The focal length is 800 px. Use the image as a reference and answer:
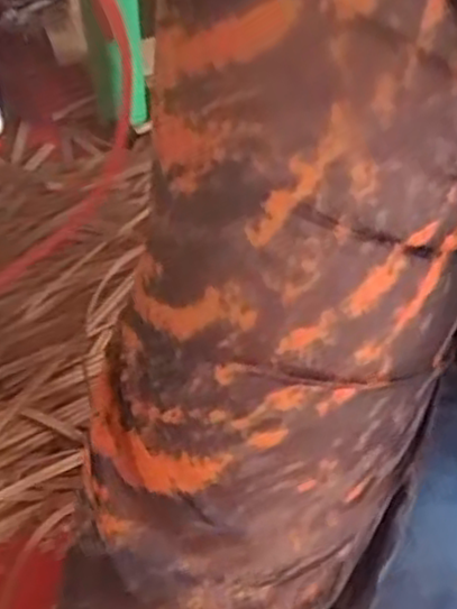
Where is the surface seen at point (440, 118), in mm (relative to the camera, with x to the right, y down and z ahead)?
(40, -34, 160)

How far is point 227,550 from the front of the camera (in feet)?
0.60

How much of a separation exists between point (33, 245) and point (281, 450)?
31.47 inches

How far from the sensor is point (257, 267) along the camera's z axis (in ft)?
0.56

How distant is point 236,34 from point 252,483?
0.09 m

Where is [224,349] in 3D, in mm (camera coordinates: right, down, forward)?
(-1, 10, 178)

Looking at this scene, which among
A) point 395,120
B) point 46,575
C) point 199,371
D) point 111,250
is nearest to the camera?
point 395,120

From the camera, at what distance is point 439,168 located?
0.17 meters

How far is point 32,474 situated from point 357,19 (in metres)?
0.74

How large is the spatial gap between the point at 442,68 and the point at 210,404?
82mm

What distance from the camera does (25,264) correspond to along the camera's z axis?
3.008 feet

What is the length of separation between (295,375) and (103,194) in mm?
840

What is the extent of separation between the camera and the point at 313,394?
0.18m

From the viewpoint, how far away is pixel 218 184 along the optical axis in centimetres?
16.9

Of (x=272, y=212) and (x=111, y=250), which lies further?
(x=111, y=250)

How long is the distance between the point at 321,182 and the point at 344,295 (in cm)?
2.4

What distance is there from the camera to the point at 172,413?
188 millimetres

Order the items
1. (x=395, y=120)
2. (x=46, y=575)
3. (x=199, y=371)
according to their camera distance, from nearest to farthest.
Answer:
(x=395, y=120) → (x=199, y=371) → (x=46, y=575)

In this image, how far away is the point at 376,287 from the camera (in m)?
0.17

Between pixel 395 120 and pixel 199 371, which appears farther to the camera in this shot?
pixel 199 371

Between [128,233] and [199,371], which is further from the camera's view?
[128,233]

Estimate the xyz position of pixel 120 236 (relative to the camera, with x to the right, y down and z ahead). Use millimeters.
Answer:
(-123, -75, 932)

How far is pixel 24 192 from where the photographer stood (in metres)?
1.00
